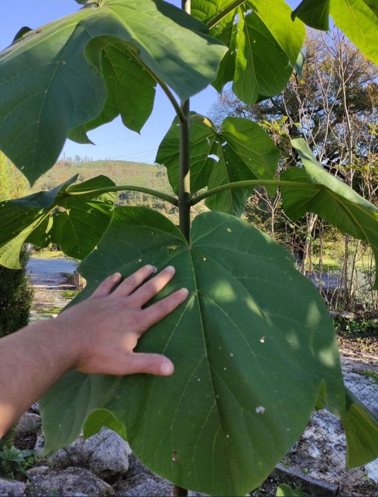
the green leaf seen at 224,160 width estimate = 0.33 metres
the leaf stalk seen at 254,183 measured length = 0.27 metres
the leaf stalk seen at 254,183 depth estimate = 1.30 metres
